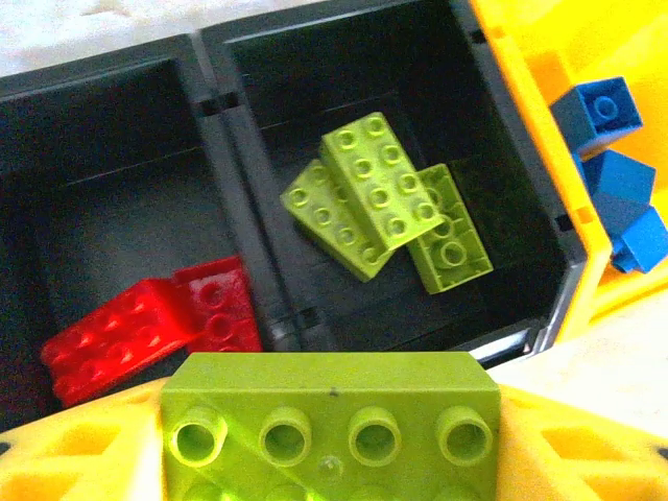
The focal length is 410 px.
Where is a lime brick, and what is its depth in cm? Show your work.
Position in the image: (332, 412)
Opposite edges: (163, 426), (499, 426)
Size in pixels = 499 - 163 = 336 px
Actual size ≈ 6.0 cm
Depth = focal length × actual size / size in pixels = 410 × 6.0 / 336 = 7.3 cm
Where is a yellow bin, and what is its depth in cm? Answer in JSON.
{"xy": [522, 63], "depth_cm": 17.8}
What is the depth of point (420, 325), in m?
0.228
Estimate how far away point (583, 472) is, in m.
0.058
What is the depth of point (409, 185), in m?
0.197
